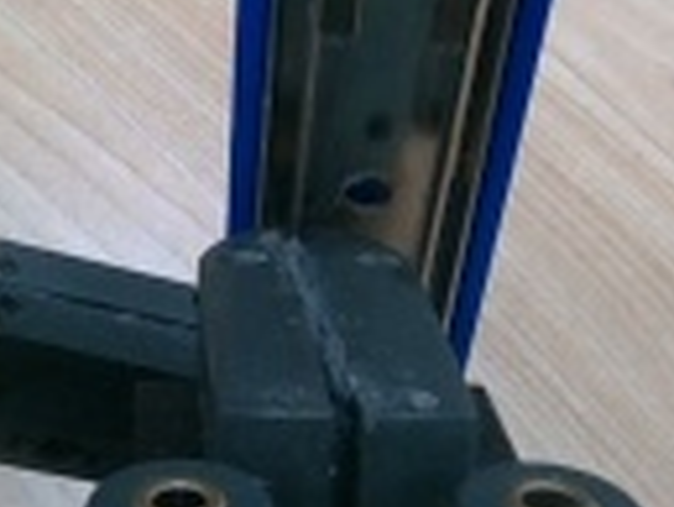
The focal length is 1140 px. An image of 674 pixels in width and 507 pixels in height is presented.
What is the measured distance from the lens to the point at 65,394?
0.434 feet

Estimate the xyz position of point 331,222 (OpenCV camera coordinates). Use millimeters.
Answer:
(-1, -3, 108)

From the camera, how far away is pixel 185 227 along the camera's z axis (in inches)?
8.67

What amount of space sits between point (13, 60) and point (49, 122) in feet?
0.07

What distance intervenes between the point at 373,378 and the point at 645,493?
0.426 ft

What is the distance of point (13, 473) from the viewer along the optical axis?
7.48 inches

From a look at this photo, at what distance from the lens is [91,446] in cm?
13.8

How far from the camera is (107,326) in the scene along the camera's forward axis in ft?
0.44

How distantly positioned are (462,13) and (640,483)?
12.6 cm

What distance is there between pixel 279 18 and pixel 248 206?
2.2 cm

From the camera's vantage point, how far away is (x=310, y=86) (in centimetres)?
9.6

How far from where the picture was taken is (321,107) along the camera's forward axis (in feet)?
0.32

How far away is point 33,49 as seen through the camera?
243mm

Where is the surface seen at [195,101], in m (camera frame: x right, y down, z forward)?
(-0.030, -0.032, 0.237)

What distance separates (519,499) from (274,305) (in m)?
0.03

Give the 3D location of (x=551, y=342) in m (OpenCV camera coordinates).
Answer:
(0.038, 0.016, 0.212)

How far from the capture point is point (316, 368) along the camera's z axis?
0.08 m
